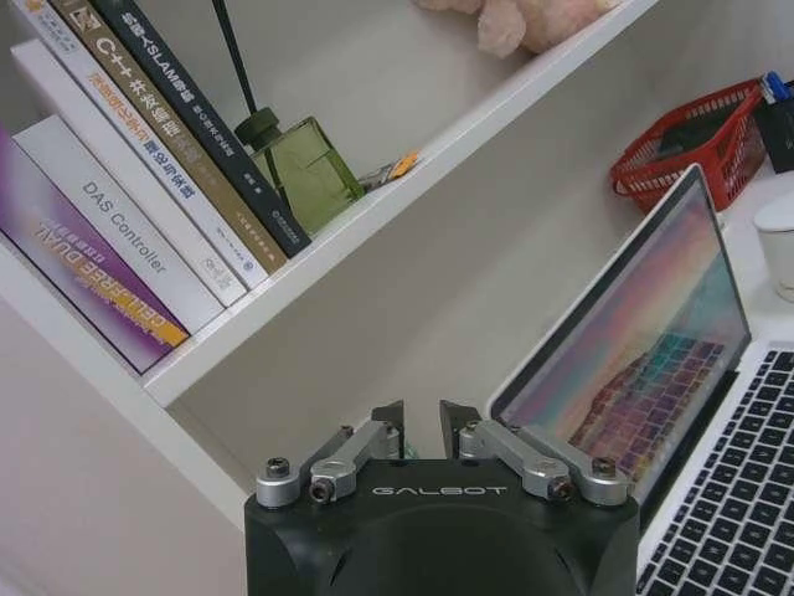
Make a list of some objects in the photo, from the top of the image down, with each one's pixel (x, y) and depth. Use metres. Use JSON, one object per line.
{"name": "book", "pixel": [124, 18], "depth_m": 0.335}
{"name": "book", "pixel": [84, 22], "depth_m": 0.324}
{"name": "book", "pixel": [72, 83], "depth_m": 0.320}
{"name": "book", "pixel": [50, 143], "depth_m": 0.318}
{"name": "red plastic basket", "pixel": [731, 159], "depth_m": 0.725}
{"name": "green plastic bottle", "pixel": [300, 163], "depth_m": 0.456}
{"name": "book", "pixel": [35, 216], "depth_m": 0.315}
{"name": "silver laptop", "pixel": [658, 370], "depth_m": 0.399}

